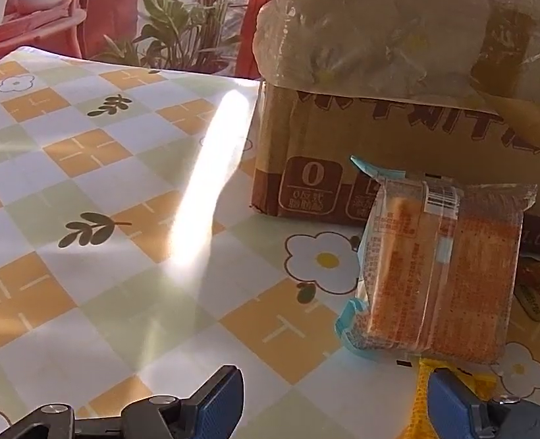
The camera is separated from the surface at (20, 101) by 41.9 centimetres.
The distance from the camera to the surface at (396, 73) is 25.7 centimetres.
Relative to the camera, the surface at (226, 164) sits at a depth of 37.7 centimetres.
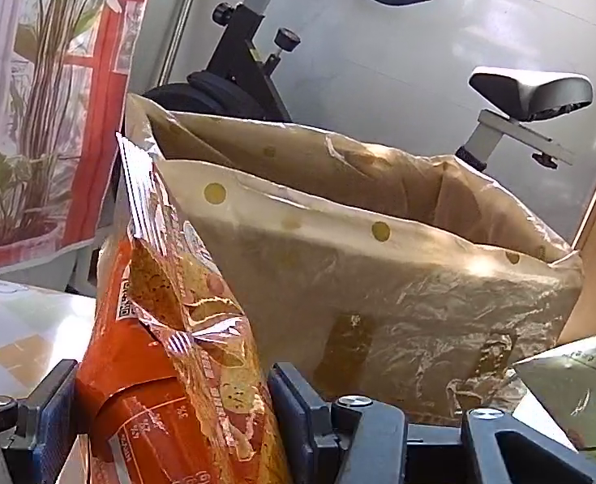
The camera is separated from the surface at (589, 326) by 75.9 centimetres.
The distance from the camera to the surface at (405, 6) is 135.2 centimetres.
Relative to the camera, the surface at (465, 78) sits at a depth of 132.5 centimetres.
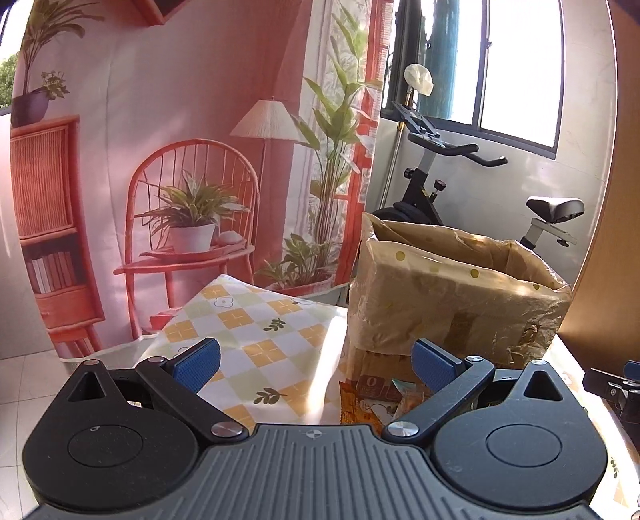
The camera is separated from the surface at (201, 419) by 6.4 centimetres.
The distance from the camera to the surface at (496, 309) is 30.7 centimetres.
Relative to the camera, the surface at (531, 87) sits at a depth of 98.3 centimetres.
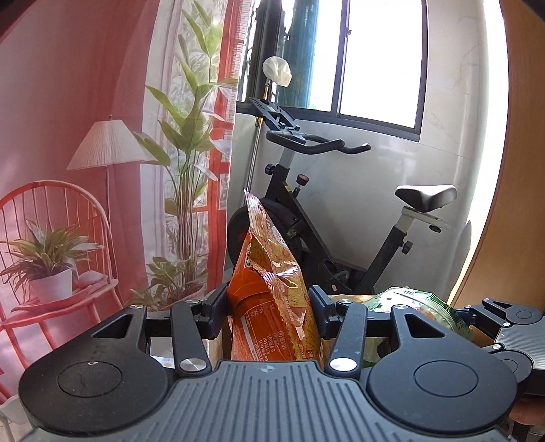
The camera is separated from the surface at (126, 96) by 52.3 centimetres.
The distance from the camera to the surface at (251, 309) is 11.7 centimetres.
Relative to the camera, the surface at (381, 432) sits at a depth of 3.5 centimetres.
